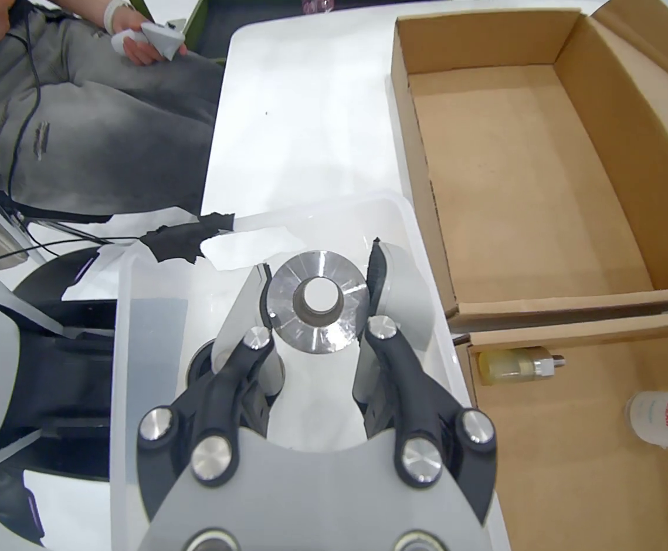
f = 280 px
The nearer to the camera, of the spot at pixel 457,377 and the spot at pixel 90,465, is the spot at pixel 457,377.
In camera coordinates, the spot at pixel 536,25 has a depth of 28.1 cm.
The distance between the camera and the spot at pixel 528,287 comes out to 24.5 cm.
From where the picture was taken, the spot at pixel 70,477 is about 43.2 cm away.
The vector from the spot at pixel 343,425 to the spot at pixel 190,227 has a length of 19.0 cm.
